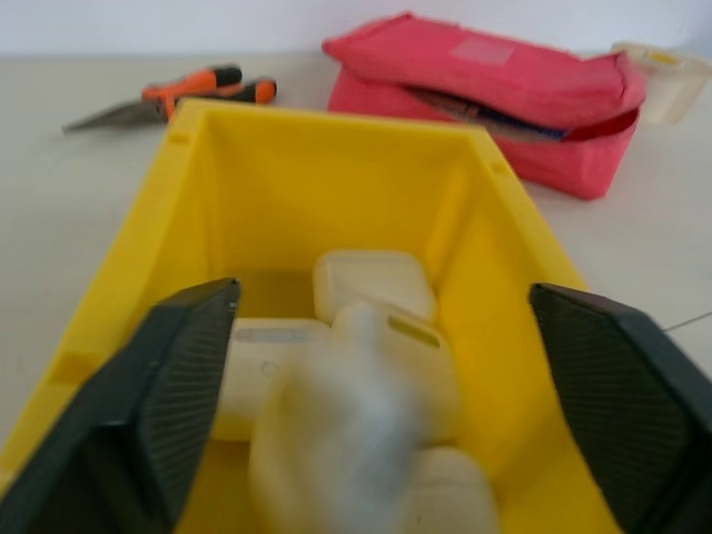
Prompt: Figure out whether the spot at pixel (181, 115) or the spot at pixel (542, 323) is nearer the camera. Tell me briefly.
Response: The spot at pixel (542, 323), I think.

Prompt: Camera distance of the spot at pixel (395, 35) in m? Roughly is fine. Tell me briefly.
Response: Roughly 0.36 m.

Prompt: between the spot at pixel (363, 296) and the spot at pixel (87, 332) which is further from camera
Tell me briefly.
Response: the spot at pixel (363, 296)

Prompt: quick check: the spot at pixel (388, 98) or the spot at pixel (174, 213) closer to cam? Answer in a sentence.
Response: I'd say the spot at pixel (174, 213).

